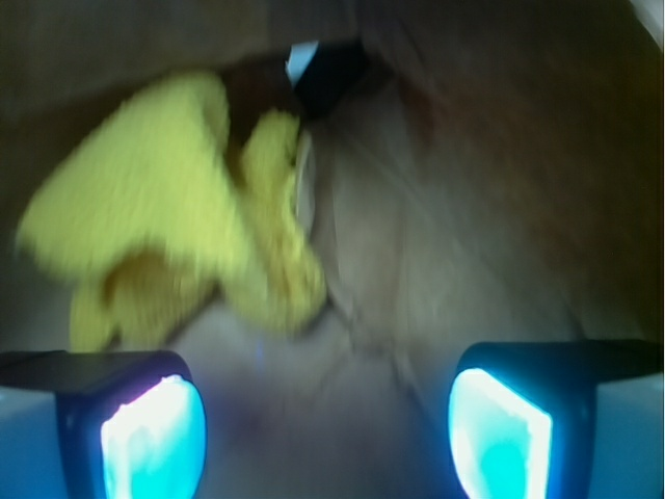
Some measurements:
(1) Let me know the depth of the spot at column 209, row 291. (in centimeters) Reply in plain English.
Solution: Relative to the camera, the spot at column 209, row 291 sits at a depth of 10.9 centimeters.
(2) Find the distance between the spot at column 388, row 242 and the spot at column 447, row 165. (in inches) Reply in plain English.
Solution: A straight line from the spot at column 388, row 242 to the spot at column 447, row 165 would be 1.4 inches long.
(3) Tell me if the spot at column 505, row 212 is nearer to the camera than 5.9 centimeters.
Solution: nope
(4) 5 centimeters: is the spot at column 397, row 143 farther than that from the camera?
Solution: yep
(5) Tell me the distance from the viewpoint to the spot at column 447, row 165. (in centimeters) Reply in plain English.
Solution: In this image, the depth of the spot at column 447, row 165 is roughly 12.0 centimeters.
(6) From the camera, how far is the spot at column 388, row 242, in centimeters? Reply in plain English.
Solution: Seen from the camera, the spot at column 388, row 242 lies at a depth of 11.9 centimeters.
